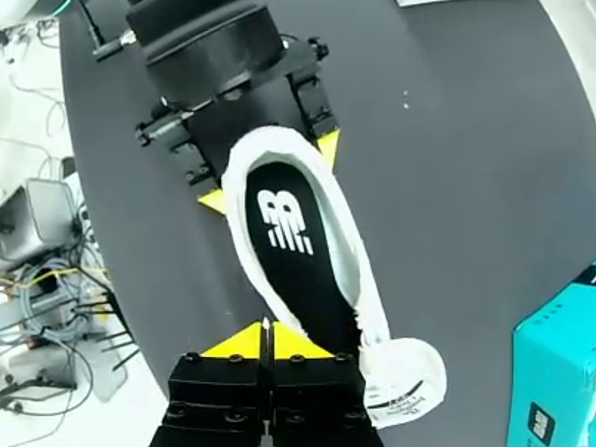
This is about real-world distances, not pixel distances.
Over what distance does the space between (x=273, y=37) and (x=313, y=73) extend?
0.280 ft

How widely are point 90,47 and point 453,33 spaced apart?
0.433 m

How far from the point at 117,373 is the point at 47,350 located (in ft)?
0.846

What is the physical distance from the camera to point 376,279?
0.292 m

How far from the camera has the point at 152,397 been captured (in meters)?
1.071

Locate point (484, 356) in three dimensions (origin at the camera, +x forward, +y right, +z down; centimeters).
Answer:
(30.4, 22.9, 16.0)

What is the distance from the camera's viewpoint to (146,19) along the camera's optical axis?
0.127 metres

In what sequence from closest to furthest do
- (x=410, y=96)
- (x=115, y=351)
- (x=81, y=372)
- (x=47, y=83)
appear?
(x=410, y=96)
(x=81, y=372)
(x=115, y=351)
(x=47, y=83)

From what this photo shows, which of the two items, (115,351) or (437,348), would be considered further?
(115,351)

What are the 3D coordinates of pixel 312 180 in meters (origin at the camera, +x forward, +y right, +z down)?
(0.225, 0.010, -0.031)

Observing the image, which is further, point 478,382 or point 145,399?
point 145,399

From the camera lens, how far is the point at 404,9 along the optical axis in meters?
0.282

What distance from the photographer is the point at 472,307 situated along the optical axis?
30.0cm

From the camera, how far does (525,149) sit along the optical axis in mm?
295

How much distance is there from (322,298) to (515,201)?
0.251 m

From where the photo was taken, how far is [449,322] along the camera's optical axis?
0.299 metres

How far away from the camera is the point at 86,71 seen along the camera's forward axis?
10.63 inches

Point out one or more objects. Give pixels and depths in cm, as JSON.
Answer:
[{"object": "insole", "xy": [297, 244], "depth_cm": 24.6}]
